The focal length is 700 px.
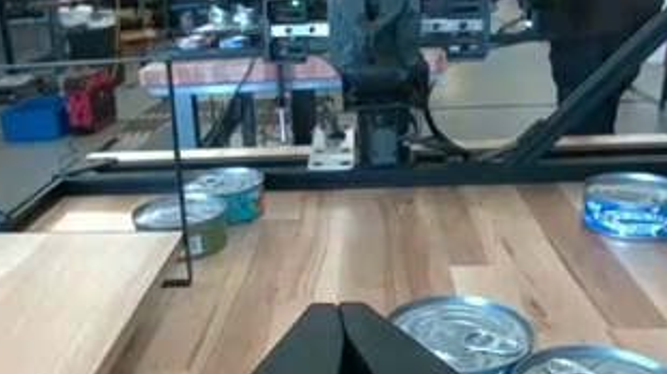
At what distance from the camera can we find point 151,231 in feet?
1.921

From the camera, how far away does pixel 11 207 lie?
2.182ft

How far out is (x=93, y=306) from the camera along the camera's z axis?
42.4 cm

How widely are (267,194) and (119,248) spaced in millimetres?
265

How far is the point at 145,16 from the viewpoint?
4.281m

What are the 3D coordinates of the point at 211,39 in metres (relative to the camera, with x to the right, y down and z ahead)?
(-0.349, -0.417, 1.978)

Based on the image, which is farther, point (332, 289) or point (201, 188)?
point (201, 188)

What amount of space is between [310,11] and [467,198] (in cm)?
25.4

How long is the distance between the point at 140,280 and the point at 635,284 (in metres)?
0.355

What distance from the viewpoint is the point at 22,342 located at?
382 millimetres

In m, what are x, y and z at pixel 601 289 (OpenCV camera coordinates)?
(0.194, 0.075, 0.520)

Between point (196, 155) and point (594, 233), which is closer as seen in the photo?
point (594, 233)

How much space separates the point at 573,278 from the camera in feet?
1.763

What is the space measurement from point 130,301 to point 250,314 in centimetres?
10.0

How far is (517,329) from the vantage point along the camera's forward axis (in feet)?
1.331

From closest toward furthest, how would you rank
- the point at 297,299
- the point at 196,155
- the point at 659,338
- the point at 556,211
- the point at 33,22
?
1. the point at 659,338
2. the point at 297,299
3. the point at 556,211
4. the point at 196,155
5. the point at 33,22

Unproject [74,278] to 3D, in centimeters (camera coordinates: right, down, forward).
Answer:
(-17.8, 6.3, 46.3)

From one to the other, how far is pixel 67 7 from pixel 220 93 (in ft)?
9.501

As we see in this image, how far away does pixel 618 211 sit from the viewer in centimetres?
60.6

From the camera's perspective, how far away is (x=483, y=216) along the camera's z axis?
2.191ft

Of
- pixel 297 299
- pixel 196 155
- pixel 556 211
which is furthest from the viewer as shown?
pixel 196 155

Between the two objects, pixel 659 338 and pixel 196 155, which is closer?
pixel 659 338

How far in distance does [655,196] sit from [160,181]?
0.490 metres
